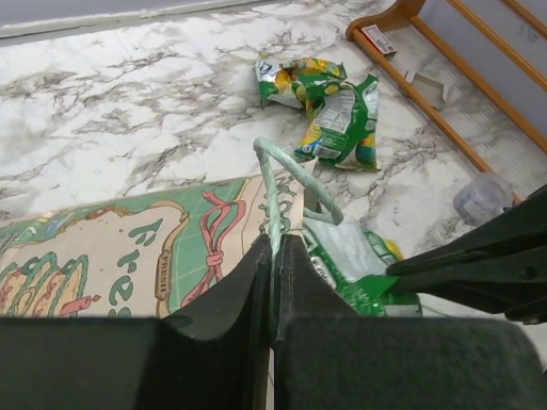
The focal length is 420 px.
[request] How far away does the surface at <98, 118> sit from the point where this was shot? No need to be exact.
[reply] Approximately 0.52 metres
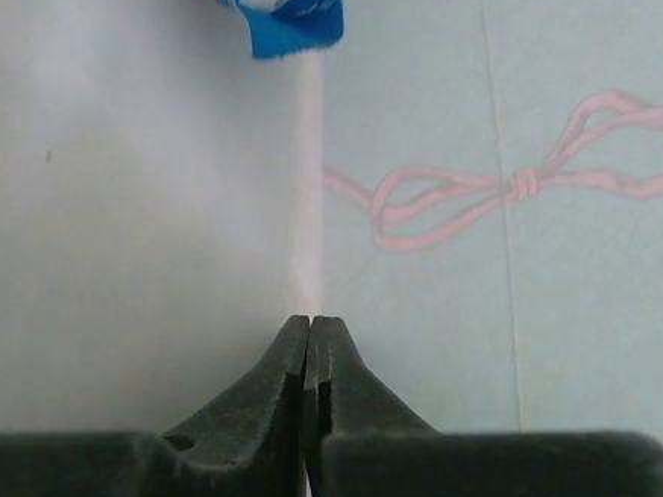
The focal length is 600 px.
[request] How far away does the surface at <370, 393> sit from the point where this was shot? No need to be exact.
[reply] Approximately 0.09 metres
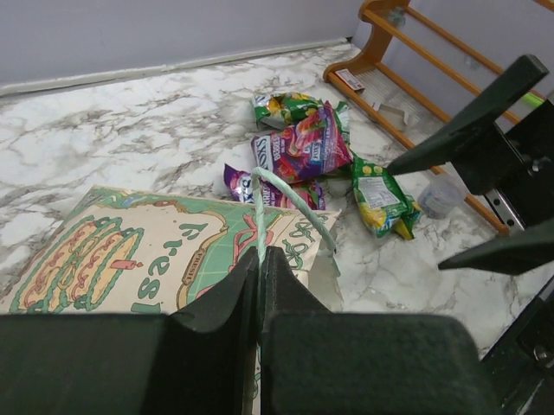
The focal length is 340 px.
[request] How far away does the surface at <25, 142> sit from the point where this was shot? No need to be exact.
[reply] Approximately 0.49 metres
